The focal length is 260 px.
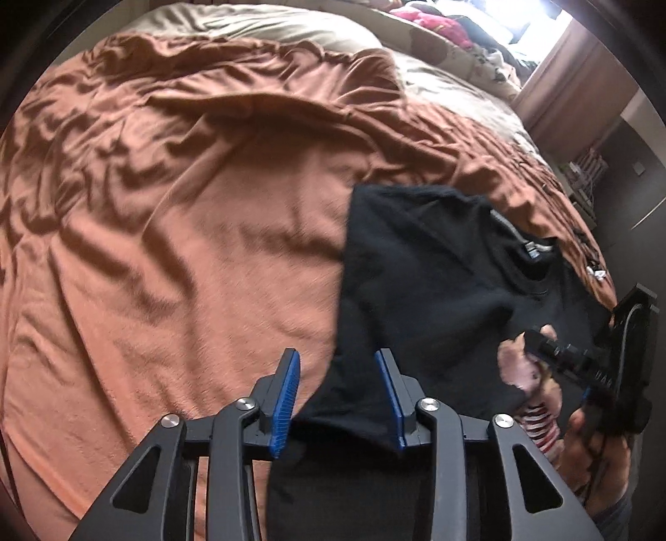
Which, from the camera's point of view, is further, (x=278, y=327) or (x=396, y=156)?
(x=396, y=156)

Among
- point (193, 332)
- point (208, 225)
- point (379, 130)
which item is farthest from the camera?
point (379, 130)

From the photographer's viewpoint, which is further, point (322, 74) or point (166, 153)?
point (322, 74)

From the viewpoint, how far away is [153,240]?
16.7cm

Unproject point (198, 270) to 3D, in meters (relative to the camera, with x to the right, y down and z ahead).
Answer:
(-0.101, -0.013, 0.171)

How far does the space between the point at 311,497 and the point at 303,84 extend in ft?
1.572

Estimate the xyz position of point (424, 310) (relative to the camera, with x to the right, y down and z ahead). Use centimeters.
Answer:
(7.5, 1.8, 20.6)

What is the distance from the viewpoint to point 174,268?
0.165 metres

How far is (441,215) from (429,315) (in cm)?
11.2

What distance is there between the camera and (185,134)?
0.197 metres

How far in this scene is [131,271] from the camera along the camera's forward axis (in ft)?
0.503

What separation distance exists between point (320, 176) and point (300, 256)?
0.089 m

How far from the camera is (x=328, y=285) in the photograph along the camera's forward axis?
0.200m

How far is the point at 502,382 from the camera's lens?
0.668 ft

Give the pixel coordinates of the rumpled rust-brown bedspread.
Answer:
(187,249)

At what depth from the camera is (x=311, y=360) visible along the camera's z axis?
172 mm

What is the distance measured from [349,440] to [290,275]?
12.7cm

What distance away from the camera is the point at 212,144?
0.663ft
